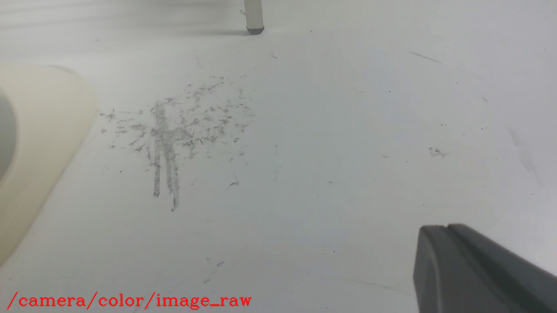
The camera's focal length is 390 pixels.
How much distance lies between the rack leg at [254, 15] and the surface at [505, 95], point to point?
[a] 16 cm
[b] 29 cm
b
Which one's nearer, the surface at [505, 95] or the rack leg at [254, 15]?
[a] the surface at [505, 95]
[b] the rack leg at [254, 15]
a
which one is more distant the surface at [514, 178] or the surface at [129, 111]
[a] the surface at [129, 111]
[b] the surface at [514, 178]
a
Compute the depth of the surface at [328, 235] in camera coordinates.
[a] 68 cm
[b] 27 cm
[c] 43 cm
b
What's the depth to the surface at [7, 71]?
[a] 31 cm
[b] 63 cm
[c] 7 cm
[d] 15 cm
a
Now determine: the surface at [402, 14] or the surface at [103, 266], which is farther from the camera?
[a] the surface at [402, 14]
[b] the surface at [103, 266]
a
